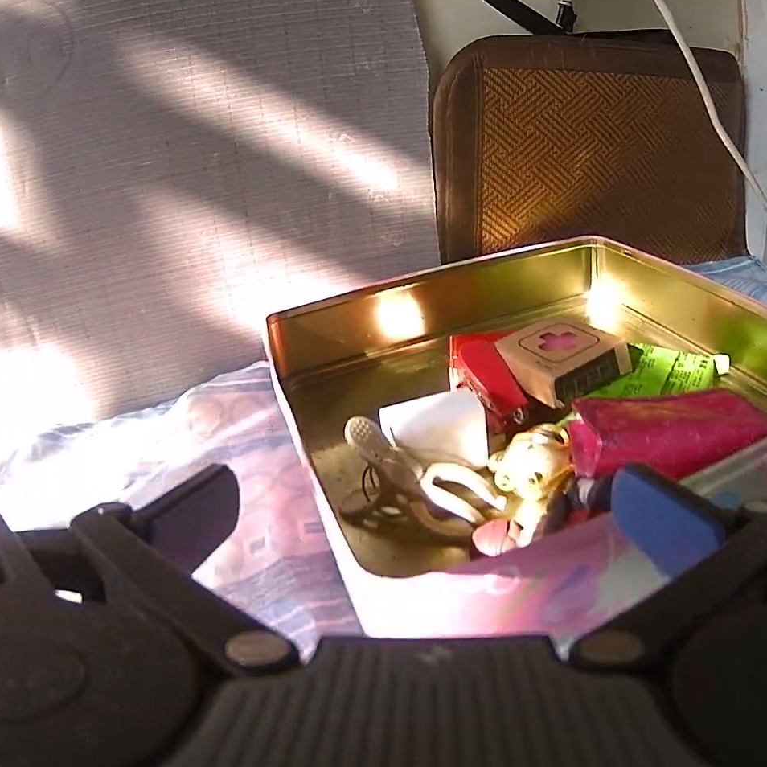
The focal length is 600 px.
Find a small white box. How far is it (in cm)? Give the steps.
Position in the image: (440, 428)
Edge pixels: (397, 445), (486, 424)
Apparent span = sqrt((486 - 397)**2 + (445 - 424)**2) = 91 px
Actual span ~ 5.2 cm
Depth = focal length * actual span / apparent span = 600 * 5.2 / 91 = 34.3 cm
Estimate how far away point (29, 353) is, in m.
0.411
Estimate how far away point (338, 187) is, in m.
0.461
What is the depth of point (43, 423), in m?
0.423
